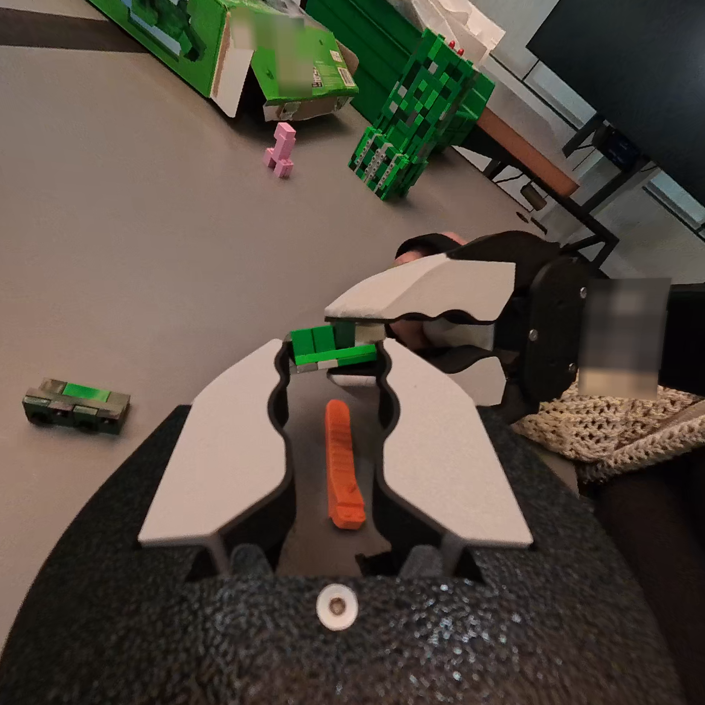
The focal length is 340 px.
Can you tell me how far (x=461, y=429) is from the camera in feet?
0.29

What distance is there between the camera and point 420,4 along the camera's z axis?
0.49 meters

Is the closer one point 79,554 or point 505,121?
point 79,554

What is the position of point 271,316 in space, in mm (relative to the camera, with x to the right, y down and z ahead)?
(-55, -23, 231)

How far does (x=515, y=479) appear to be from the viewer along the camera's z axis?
2.92 inches

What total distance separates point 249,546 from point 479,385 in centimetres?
13.3

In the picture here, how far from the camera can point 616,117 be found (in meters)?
2.22

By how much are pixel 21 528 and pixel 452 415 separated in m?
0.15

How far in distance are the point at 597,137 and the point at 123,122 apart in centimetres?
291.9

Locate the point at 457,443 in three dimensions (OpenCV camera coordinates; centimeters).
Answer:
(2.5, 2.2, 8.3)

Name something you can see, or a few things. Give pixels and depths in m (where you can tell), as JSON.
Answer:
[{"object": "tall green model", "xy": [415, 117], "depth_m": 0.398}, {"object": "small dark green build", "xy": [76, 406], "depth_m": 0.128}, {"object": "orange brick separator", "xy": [340, 463], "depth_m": 0.185}, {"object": "grey table", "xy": [101, 224], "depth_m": 0.203}, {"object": "green box", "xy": [234, 33]}]

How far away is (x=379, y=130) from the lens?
0.42m

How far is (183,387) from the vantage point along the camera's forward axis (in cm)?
17.1

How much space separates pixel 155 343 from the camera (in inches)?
6.96

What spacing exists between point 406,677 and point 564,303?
0.18 metres

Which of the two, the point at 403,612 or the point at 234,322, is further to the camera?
the point at 234,322

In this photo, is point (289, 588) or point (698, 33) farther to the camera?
point (698, 33)

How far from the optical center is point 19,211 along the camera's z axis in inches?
7.07
